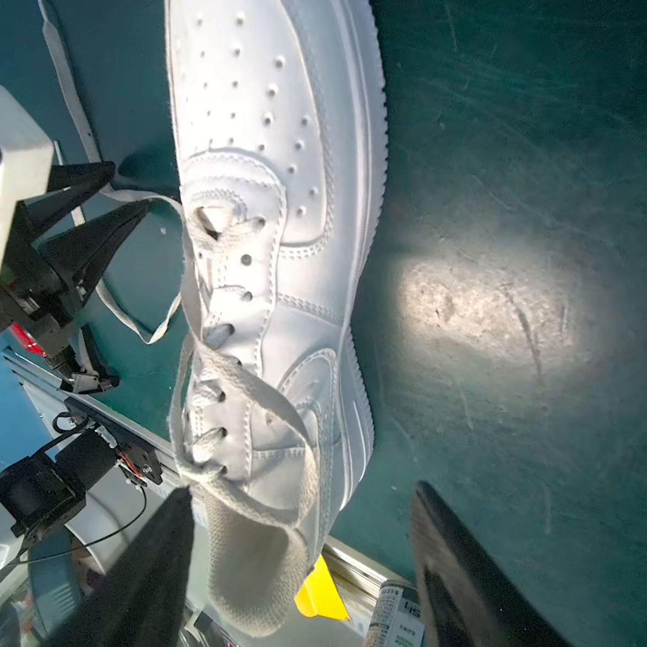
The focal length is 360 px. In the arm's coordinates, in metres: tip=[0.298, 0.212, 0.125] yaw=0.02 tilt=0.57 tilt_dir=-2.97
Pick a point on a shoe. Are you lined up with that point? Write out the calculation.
Shoe: at (275, 68)
Going straight down, the gripper lands at: (415, 295)
Offset right in the picture ~ -0.041 m
Offset up in the picture ~ 0.090 m
Picture right, in the arm's axes = (cos(yaw), sin(yaw)) = (cos(0.02), sin(0.02)) = (1.000, 0.020)
Picture up, in the arm's axes = (-sin(yaw), cos(yaw)) = (-0.020, 1.000)
Move = offset right * picture right + offset up * picture up = -0.041 * (1.000, 0.020) + 0.090 * (-0.020, 1.000) = (-0.043, 0.089) m
Goal = tip + move = (0.298, 0.212) + (-0.043, 0.089) = (0.255, 0.301) m
Length of the move = sqrt((-0.043)**2 + 0.089**2) = 0.099 m
Lined up (within 0.02 m)? 0.099 >= 0.02, so no
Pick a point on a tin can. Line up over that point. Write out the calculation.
Tin can: at (397, 625)
Going straight down, the gripper lands at: (415, 295)
Offset right in the picture ~ 0.036 m, ignoring height (the point only appears left of the landing spot because of the viewpoint)
Offset up in the picture ~ -0.246 m
Picture right, in the arm's axes = (cos(yaw), sin(yaw)) = (cos(0.02), sin(0.02)) = (1.000, 0.020)
Picture up, in the arm's axes = (-sin(yaw), cos(yaw)) = (-0.020, 1.000)
Move = offset right * picture right + offset up * picture up = 0.036 * (1.000, 0.020) + (-0.246) * (-0.020, 1.000) = (0.041, -0.245) m
Goal = tip + move = (0.298, 0.212) + (0.041, -0.245) = (0.339, -0.033) m
Length of the move = sqrt(0.041**2 + (-0.245)**2) = 0.248 m
Lined up already (within 0.02 m)? 0.248 >= 0.02, so no
